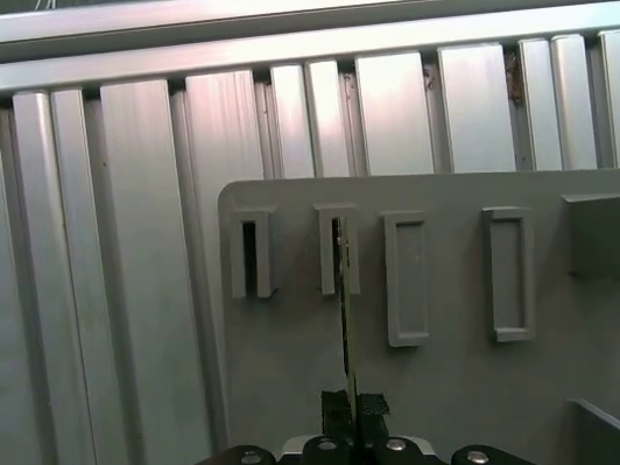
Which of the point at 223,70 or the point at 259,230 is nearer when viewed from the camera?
the point at 259,230

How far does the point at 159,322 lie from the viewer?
21.6cm

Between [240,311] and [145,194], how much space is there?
0.231 feet

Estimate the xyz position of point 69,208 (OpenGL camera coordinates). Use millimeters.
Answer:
(-111, 11, -216)

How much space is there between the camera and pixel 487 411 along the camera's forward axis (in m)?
0.21

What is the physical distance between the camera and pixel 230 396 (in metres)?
0.21

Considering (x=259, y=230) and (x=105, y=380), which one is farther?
(x=105, y=380)

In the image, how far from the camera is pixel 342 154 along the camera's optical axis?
0.21 m

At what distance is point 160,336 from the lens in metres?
0.22

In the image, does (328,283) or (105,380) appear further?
(105,380)

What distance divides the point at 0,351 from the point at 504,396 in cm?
23.3

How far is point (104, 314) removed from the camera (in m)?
0.22

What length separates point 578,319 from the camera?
0.21 metres

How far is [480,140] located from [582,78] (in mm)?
58

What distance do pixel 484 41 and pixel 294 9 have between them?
9.1cm

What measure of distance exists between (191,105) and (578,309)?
0.20 meters

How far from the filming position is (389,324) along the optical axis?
0.647 ft

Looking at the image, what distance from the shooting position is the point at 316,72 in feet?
0.71

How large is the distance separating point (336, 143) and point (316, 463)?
0.15 metres

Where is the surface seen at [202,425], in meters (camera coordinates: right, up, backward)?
(-0.050, -0.090, -0.216)

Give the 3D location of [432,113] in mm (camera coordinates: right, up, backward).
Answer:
(59, 57, -218)
